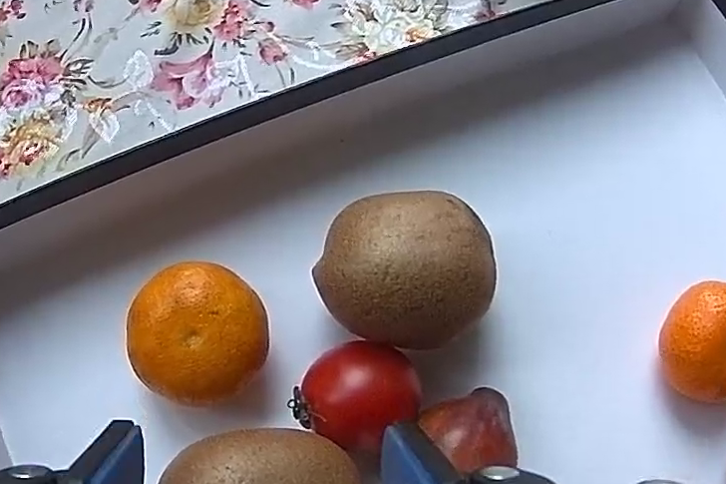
> Going sideways from the right border of the picture to the tomato at [358, 395], would the path cross the mandarin at [198, 330]'s horizontal position?
no
> If x runs from the photo's left edge rightward, is the tomato at [358, 395]'s x minus the mandarin at [198, 330]'s x negative?
no
